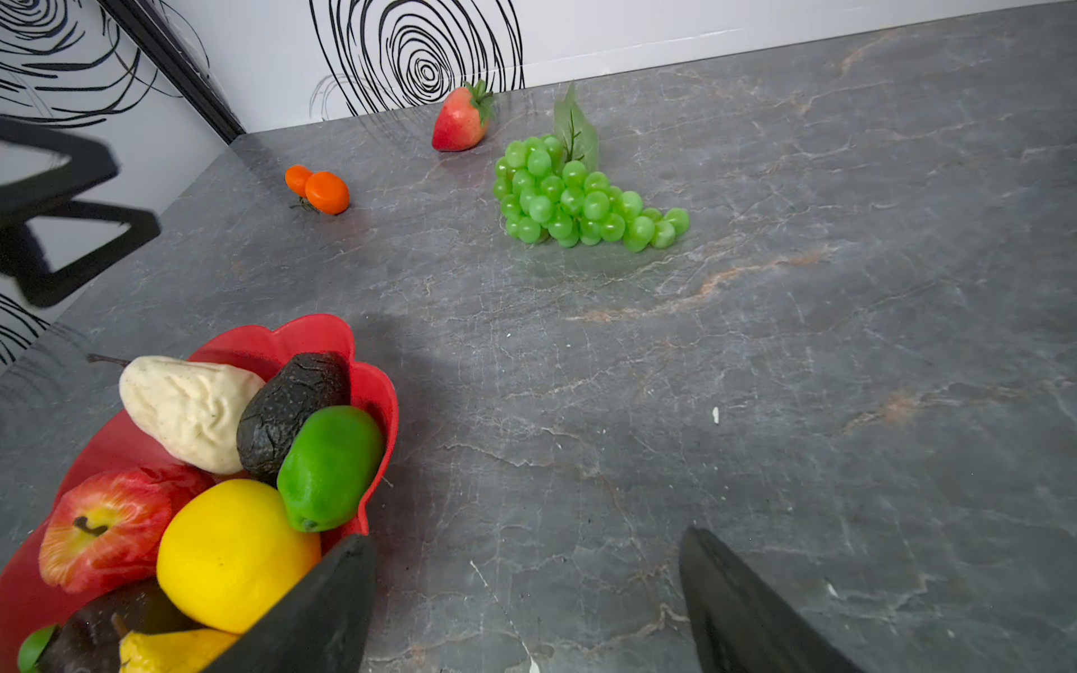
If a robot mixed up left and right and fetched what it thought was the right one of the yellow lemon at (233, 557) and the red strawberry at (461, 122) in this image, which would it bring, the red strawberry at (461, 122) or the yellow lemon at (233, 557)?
the yellow lemon
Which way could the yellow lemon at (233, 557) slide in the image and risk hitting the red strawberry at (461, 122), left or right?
right
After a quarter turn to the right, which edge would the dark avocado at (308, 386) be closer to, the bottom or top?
top
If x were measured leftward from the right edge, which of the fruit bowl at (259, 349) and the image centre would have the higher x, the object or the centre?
the object
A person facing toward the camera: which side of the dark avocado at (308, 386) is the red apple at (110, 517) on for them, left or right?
right
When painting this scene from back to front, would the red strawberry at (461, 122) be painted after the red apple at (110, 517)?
no
